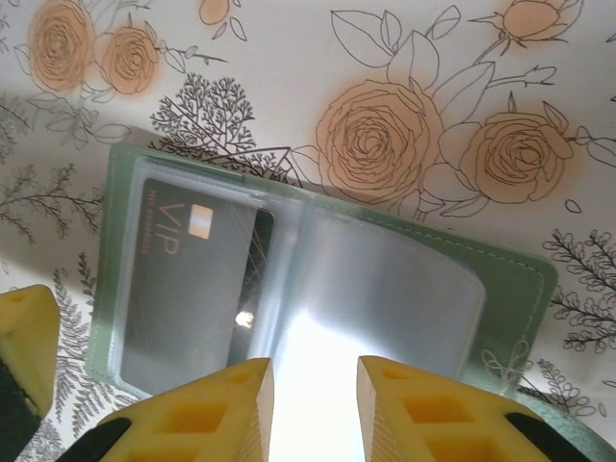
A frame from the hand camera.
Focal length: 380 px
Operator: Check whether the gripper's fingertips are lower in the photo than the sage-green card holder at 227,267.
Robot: yes
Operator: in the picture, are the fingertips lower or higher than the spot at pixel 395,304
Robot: lower
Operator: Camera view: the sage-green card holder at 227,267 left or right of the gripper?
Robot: left
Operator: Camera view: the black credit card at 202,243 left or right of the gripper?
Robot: left
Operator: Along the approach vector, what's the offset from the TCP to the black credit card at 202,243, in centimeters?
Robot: 4.9 centimeters
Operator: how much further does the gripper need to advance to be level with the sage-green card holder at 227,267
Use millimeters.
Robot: 44 millimeters
